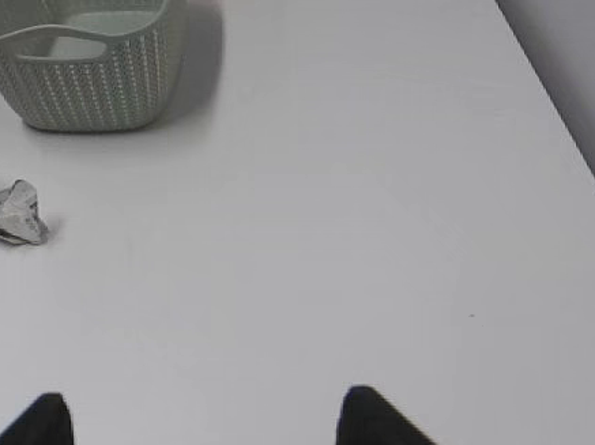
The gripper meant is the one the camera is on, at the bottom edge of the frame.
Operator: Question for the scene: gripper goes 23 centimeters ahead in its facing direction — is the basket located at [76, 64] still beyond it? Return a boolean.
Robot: true
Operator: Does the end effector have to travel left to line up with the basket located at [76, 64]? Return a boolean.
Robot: true
